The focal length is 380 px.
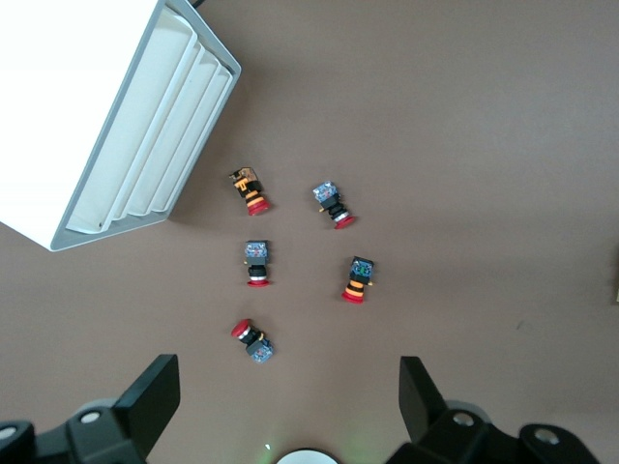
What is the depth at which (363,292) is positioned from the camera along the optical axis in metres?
0.641

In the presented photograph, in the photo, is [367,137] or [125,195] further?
[367,137]

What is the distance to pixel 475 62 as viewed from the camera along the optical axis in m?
0.592

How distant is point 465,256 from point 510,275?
0.085 meters

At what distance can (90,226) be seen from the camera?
0.423 meters

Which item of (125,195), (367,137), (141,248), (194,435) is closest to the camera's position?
(125,195)

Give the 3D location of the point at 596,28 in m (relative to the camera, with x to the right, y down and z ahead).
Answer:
(0.439, -0.322, 0.578)

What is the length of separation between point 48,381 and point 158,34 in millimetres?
692

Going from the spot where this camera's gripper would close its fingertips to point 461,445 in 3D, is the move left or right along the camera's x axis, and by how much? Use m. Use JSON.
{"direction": "right", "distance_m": 0.048}

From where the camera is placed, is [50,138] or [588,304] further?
[588,304]

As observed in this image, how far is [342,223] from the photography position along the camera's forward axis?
621mm

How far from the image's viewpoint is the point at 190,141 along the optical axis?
1.889ft

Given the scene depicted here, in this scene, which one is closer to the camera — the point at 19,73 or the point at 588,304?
the point at 19,73

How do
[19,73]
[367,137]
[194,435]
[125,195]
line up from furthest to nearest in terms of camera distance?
[194,435] > [367,137] > [125,195] > [19,73]

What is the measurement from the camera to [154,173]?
20.68 inches

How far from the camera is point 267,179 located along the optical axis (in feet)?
2.082

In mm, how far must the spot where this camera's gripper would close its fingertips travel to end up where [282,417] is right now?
614

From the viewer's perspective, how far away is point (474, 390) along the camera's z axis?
68.4cm

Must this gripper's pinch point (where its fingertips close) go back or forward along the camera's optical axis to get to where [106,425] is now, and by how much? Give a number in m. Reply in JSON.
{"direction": "back", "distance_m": 0.061}

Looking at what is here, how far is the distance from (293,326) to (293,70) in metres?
0.438

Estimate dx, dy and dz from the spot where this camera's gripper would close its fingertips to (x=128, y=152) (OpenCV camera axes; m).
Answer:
(-0.196, -0.156, 0.252)

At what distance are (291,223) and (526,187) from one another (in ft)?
1.307

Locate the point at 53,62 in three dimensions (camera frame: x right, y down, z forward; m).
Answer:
(-0.235, -0.158, 0.337)

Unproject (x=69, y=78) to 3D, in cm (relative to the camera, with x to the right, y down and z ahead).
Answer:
(-22.2, -14.4, 33.9)

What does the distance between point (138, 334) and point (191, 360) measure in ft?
0.351

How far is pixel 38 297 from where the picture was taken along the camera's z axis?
68.6cm

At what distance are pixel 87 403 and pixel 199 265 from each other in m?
0.364
